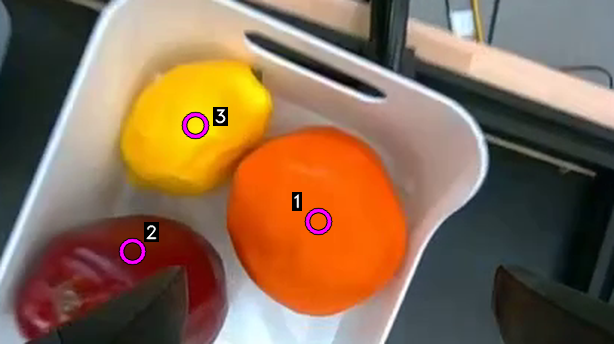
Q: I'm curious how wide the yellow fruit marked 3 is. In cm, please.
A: 5.8 cm
